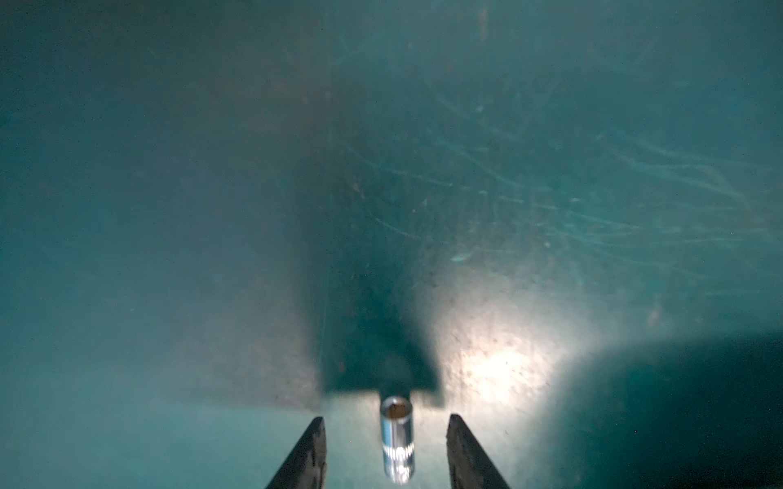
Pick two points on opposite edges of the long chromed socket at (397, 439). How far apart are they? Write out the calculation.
Actual size ~ 1.1 cm
Edge pixels: (381, 440), (413, 439)
Size in the image = sqrt((413 - 381)**2 + (440 - 439)**2) = 32 px
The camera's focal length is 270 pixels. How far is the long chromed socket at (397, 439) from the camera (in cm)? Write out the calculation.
Distance from the camera = focal length * actual size / size in the image = 270 * 1.1 / 32 = 9.3 cm
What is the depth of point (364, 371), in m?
0.098
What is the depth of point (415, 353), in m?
0.096
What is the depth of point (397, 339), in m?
0.095
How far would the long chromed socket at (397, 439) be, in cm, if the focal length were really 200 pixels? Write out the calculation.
Distance from the camera = focal length * actual size / size in the image = 200 * 1.1 / 32 = 6.9 cm
